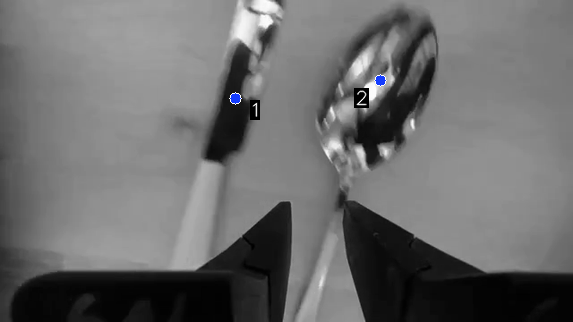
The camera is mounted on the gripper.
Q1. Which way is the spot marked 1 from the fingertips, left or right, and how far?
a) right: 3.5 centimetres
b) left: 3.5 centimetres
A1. b) left: 3.5 centimetres

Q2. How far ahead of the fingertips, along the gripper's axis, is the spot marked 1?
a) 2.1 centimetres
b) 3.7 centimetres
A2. b) 3.7 centimetres

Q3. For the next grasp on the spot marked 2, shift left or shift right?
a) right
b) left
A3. a) right

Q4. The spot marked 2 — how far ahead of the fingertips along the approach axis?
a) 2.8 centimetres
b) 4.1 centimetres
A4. a) 2.8 centimetres

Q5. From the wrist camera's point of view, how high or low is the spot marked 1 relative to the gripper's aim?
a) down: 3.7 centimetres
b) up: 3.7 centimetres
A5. b) up: 3.7 centimetres

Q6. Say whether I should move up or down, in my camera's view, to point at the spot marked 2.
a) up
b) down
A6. a) up

